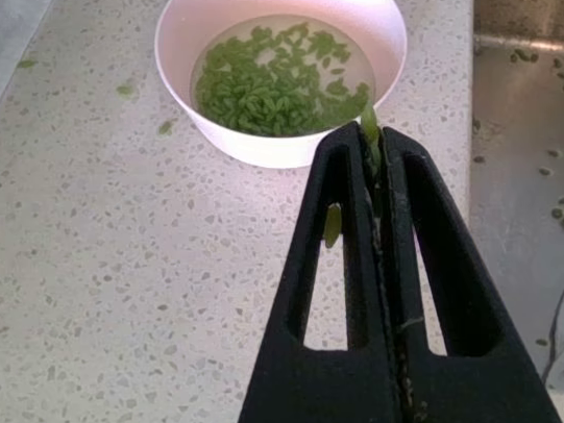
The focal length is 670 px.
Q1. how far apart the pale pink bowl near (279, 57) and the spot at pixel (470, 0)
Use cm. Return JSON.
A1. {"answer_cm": 11.8}

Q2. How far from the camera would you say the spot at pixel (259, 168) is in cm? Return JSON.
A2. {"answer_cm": 33.2}

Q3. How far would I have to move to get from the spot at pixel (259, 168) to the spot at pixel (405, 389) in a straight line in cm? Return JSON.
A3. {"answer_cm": 26.0}

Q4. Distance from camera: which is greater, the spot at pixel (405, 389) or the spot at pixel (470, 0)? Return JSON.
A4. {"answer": "spot at pixel (470, 0)"}

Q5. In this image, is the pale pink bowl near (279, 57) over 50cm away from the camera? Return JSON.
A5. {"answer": false}

